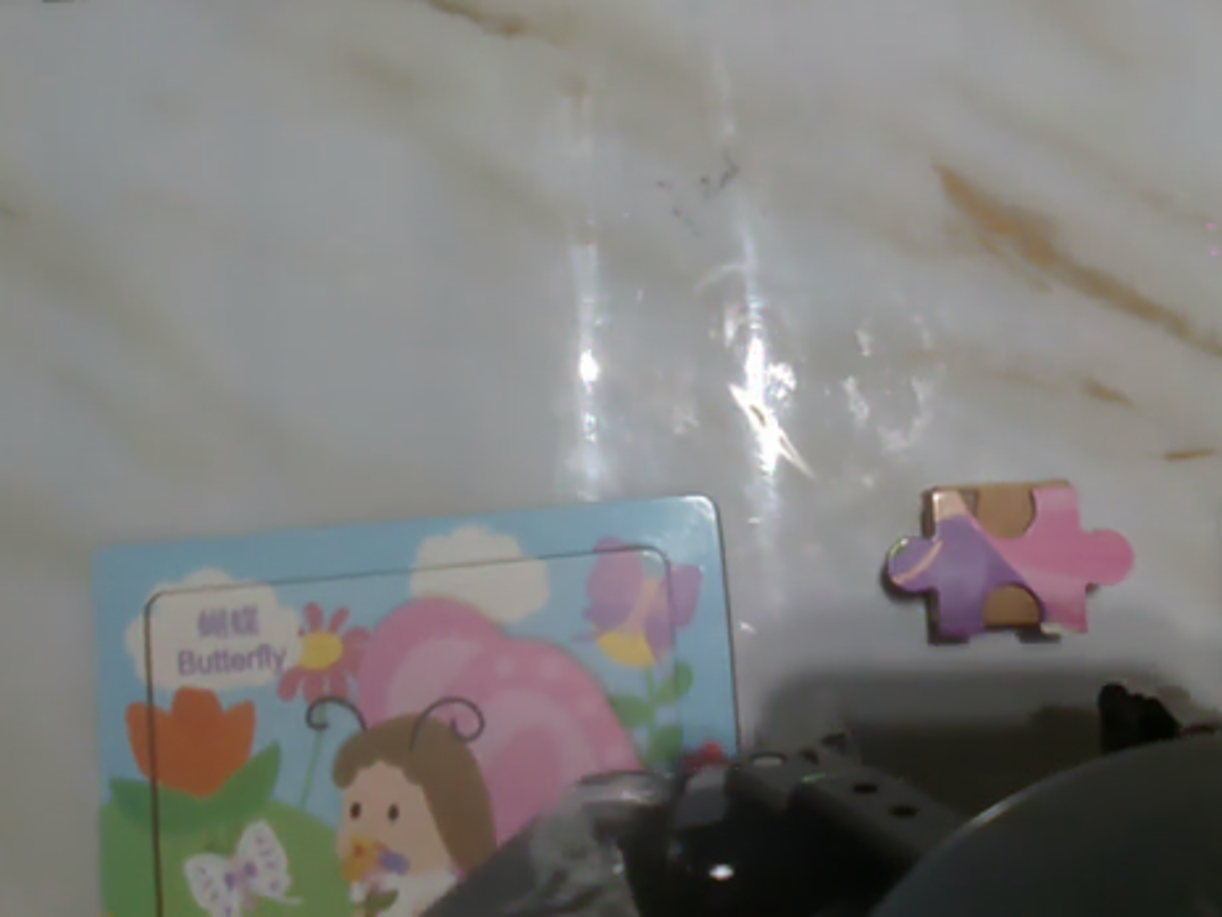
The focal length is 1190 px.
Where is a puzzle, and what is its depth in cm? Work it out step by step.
Position in the image: (1002, 560)
Opposite edges: (886, 566), (1130, 555)
Apparent size = √((1130 - 886)² + (566 - 555)²) = 244 px
Actual size ≈ 5.2 cm
Distance = focal length · actual size / apparent size = 1190 · 5.2 / 244 = 25.4 cm
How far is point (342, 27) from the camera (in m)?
0.30
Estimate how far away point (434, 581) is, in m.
0.28
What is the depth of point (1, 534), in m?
0.28
